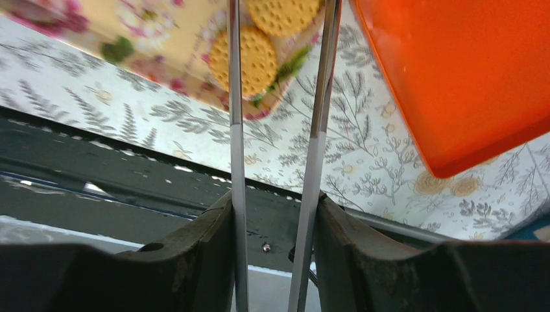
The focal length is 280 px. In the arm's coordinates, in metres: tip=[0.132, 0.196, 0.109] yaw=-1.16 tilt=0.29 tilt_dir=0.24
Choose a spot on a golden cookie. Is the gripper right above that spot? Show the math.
Golden cookie: at (281, 16)
Where the gripper would land: (270, 112)
Offset right in the image ≈ 0.008 m
Offset up in the image ≈ 0.074 m
Image right, in the arm's axes = (cos(yaw), sin(yaw)) = (cos(-1.16), sin(-1.16)) = (0.399, -0.917)
Image up, in the arm's axes = (-sin(yaw), cos(yaw)) = (0.917, 0.399)
Move = offset right * image right + offset up * image up = 0.008 * (0.399, -0.917) + 0.074 * (0.917, 0.399) = (0.071, 0.022) m
Target = tip + move = (0.132, 0.196) + (0.071, 0.022) = (0.203, 0.218) m
Distance to move = sqrt(0.071^2 + 0.022^2) = 0.074 m
Lined up (within 0.02 m)? 0.074 >= 0.02, so no
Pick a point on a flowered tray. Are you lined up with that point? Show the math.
Flowered tray: at (152, 36)
Where the gripper would land: (270, 112)
Offset right in the image ≈ -0.081 m
Offset up in the image ≈ 0.062 m
Image right, in the arm's axes = (cos(yaw), sin(yaw)) = (cos(-1.16), sin(-1.16)) = (0.399, -0.917)
Image up, in the arm's axes = (-sin(yaw), cos(yaw)) = (0.917, 0.399)
Move = offset right * image right + offset up * image up = -0.081 * (0.399, -0.917) + 0.062 * (0.917, 0.399) = (0.025, 0.099) m
Target = tip + move = (0.132, 0.196) + (0.025, 0.099) = (0.157, 0.295) m
Distance to move = sqrt(0.025^2 + 0.099^2) = 0.102 m
Lined up (within 0.02 m)? 0.102 >= 0.02, so no
